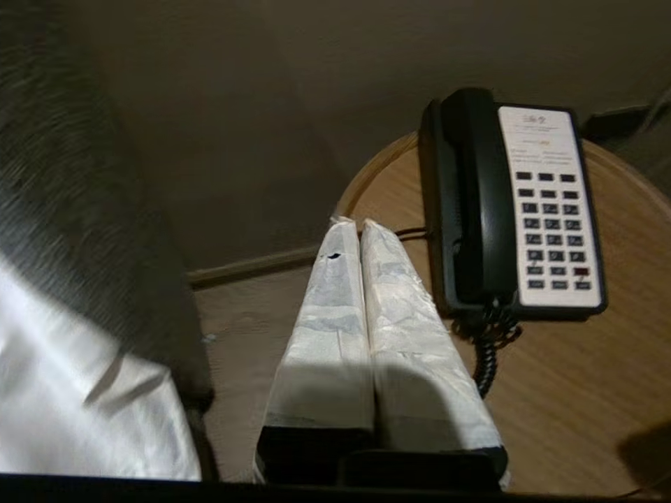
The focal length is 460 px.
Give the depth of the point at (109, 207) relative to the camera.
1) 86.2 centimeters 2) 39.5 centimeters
2) 39.5 centimeters
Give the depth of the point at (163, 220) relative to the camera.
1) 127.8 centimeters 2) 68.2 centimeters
2) 68.2 centimeters
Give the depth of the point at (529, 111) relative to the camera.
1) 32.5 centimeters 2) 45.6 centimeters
2) 45.6 centimeters
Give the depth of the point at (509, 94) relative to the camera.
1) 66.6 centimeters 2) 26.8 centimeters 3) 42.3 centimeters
1) 66.6 centimeters
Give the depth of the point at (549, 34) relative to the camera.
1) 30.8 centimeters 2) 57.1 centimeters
2) 57.1 centimeters
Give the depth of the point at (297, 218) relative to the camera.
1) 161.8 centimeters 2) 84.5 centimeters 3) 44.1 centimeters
2) 84.5 centimeters
